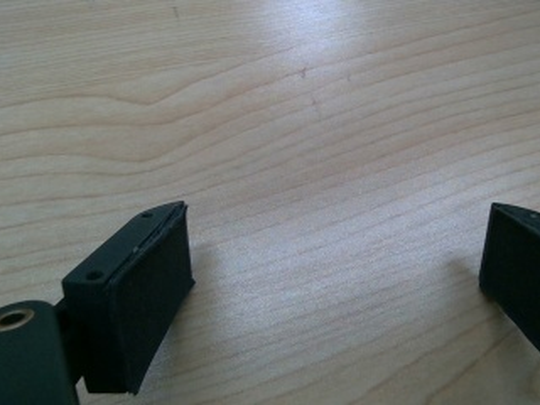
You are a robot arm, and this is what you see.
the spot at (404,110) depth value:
13 cm
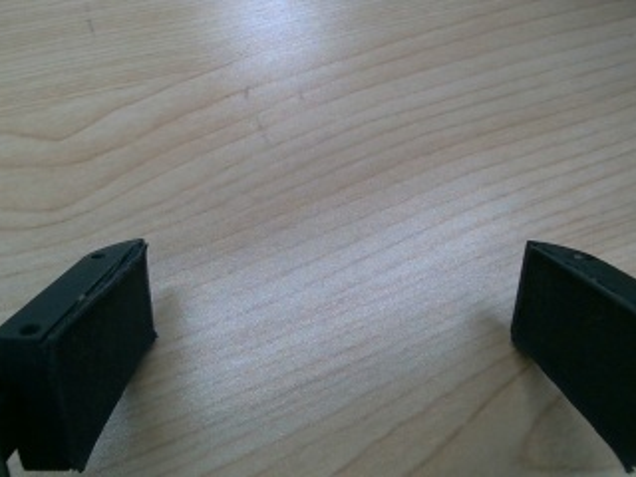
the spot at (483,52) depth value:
15 cm
